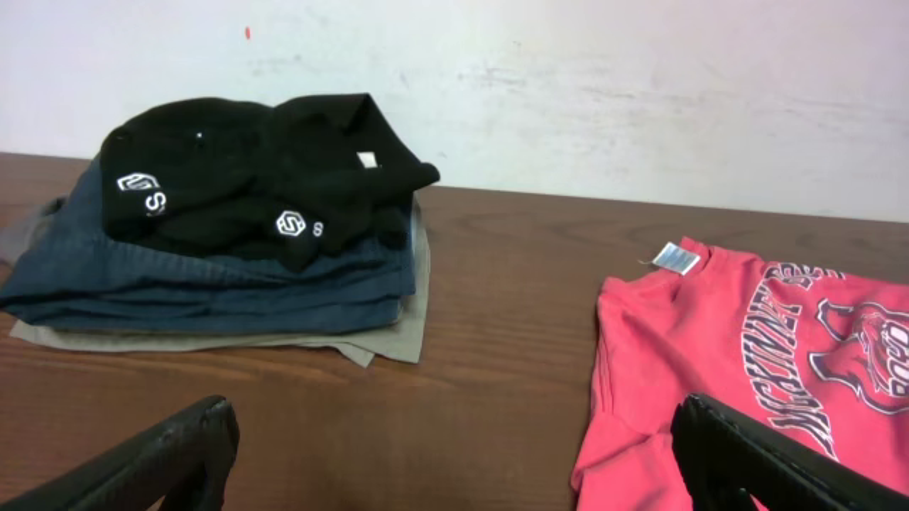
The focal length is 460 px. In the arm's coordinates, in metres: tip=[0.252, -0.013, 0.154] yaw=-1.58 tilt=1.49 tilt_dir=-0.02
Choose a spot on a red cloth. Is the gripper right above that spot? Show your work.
Red cloth: at (777, 335)
Spot straight below the gripper: below the image
Offset right in the image ≈ 0.300 m
Offset up in the image ≈ 0.242 m
Image right, in the arm's axes = (cos(yaw), sin(yaw)) = (cos(-1.58), sin(-1.58)) = (-0.009, -1.000)
Image up, in the arm's axes = (-sin(yaw), cos(yaw)) = (1.000, -0.009)
Move = offset right × image right + offset up × image up = 0.300 × (-0.009, -1.000) + 0.242 × (1.000, -0.009) = (0.239, -0.302) m
Target = tip + move = (0.252, -0.013) + (0.239, -0.302) = (0.491, -0.315) m
Distance to move = √(0.239² + (-0.302)²) = 0.385 m
Lined up (within 0.02 m)? 0.385 ≥ 0.02, so no
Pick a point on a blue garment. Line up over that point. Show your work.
Blue garment: at (93, 283)
Spot straight below the gripper: below the image
Offset right in the image ≈ -0.214 m
Offset up in the image ≈ 0.169 m
Image right, in the arm's axes = (cos(yaw), sin(yaw)) = (cos(-1.58), sin(-1.58)) = (-0.009, -1.000)
Image up, in the arm's axes = (-sin(yaw), cos(yaw)) = (1.000, -0.009)
Move = offset right × image right + offset up × image up = -0.214 × (-0.009, -1.000) + 0.169 × (1.000, -0.009) = (0.171, 0.212) m
Target = tip + move = (0.252, -0.013) + (0.171, 0.212) = (0.423, 0.199) m
Distance to move = √(0.171² + 0.212²) = 0.272 m
Lined up already (within 0.02 m)? 0.272 ≥ 0.02, so no
